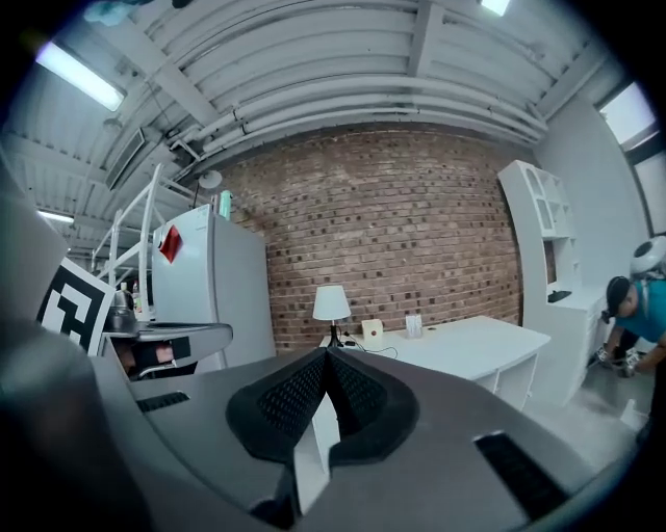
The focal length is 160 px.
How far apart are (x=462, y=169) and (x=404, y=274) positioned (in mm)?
1014

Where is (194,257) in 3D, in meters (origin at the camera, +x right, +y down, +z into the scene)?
(-0.557, -0.055, 0.506)

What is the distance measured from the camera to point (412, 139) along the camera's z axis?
0.950 meters

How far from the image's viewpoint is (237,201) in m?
1.111

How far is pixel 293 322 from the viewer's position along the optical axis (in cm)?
104.1

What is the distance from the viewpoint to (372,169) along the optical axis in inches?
38.89

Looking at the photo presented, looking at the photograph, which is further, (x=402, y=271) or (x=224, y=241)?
(x=402, y=271)

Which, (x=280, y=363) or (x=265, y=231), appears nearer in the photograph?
(x=280, y=363)

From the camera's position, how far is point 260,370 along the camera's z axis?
0.232 feet

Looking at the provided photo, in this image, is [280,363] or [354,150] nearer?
[280,363]

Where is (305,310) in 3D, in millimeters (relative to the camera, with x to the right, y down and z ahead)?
(-183, 270, 1034)

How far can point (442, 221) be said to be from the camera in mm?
925

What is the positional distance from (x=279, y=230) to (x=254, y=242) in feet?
0.802

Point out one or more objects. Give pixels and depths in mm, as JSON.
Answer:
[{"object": "desk", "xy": [469, 342], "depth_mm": 583}]

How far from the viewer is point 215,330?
13.7 centimetres

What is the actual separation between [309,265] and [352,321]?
0.470 meters

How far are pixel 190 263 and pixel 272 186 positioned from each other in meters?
0.852

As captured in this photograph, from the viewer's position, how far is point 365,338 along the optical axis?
84.5cm
